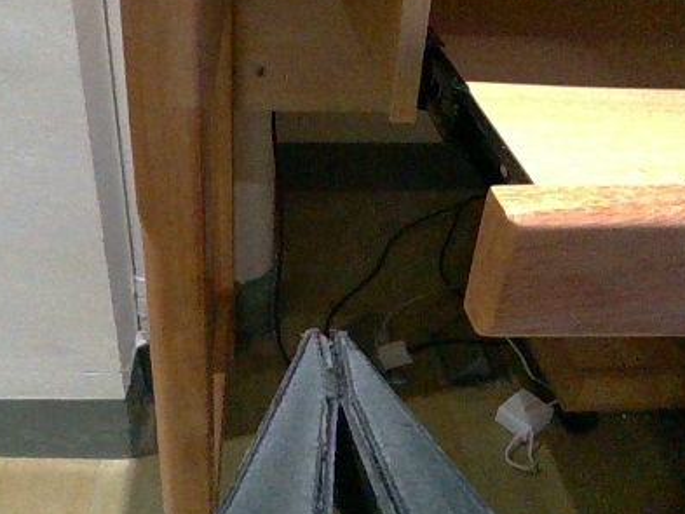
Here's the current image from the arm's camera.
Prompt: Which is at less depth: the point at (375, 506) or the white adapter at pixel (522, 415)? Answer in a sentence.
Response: I'd say the point at (375, 506).

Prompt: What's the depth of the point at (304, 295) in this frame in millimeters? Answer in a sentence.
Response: I'd say 1257 millimeters.

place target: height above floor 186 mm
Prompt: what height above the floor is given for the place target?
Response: The place target is given as 186 mm above the floor.

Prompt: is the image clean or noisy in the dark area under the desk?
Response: It's noisy and dim under the desk, with visible grain.

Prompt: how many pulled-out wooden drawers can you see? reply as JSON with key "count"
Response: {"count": 1}

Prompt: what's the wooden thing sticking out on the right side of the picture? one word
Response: Drawer

